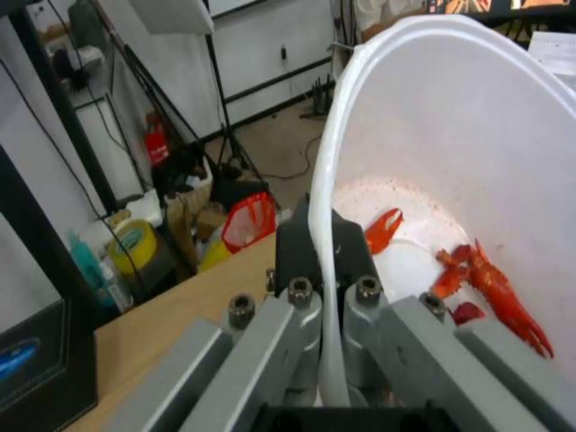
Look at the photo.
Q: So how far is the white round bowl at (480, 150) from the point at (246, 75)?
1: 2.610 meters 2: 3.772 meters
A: 1
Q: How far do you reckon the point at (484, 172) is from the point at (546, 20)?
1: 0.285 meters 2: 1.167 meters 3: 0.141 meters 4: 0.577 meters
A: 2
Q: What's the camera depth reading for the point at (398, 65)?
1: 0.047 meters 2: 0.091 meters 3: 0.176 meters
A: 3
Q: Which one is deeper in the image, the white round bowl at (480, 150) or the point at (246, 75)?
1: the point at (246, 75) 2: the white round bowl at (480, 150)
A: 1
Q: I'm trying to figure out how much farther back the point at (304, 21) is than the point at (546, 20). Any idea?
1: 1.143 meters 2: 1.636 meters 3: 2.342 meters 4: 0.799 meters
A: 2
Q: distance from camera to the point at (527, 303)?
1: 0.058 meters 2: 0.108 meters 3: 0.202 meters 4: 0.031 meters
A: 3
